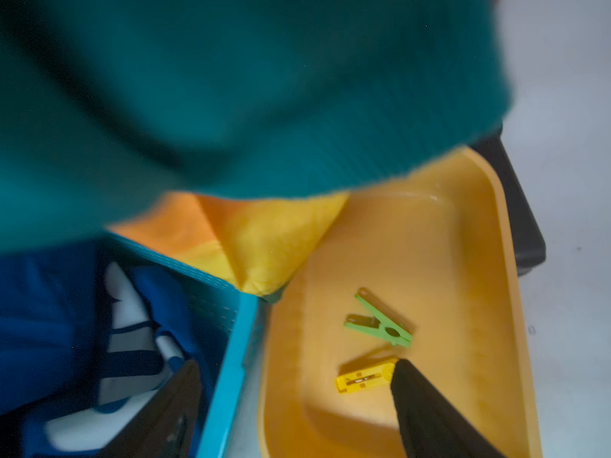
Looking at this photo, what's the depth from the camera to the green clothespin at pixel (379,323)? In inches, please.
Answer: I'd estimate 9.2 inches.
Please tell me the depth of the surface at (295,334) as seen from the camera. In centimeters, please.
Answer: Roughly 24.6 centimeters.
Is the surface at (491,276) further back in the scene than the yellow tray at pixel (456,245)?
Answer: no
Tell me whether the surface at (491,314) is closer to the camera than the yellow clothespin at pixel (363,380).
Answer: yes
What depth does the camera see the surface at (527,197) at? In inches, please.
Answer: Maybe 9.4 inches.
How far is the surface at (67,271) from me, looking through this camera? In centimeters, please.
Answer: Somewhere near 19.4 centimeters.
